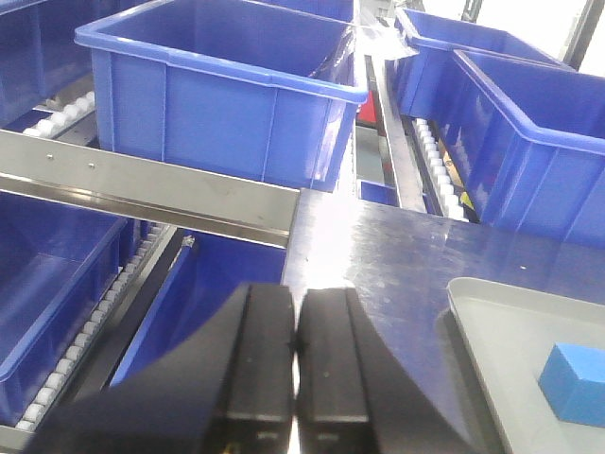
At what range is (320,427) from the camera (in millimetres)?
73

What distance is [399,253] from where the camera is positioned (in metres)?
0.487

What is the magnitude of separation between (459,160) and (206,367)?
29.38 inches

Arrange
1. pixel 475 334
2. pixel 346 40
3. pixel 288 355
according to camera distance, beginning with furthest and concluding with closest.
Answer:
pixel 346 40
pixel 475 334
pixel 288 355

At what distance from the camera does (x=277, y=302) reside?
107mm

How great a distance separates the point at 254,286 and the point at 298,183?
50.7 cm

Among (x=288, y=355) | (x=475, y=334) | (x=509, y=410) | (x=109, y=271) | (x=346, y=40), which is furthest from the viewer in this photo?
(x=109, y=271)

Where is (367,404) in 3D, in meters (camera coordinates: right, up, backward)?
(0.011, -0.031, -0.073)

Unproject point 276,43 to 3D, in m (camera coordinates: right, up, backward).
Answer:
(-0.037, 0.306, -0.882)

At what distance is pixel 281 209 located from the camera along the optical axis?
63.0 cm

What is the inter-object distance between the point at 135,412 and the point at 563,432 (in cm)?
31.9

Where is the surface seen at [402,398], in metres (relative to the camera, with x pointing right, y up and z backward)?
(0.017, -0.030, -0.074)

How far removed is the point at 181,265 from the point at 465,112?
0.656 meters

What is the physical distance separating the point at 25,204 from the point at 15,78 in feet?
1.877

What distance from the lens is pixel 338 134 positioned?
57.0 centimetres

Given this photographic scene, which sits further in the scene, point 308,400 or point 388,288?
point 388,288

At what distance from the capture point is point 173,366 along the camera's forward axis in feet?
0.247

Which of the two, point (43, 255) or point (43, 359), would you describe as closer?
point (43, 359)

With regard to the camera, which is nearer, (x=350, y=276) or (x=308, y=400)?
(x=308, y=400)

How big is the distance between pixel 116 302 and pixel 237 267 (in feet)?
1.010

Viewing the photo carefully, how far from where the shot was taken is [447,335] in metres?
0.373

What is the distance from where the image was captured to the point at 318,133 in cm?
57.3

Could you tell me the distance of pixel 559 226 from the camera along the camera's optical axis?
595mm
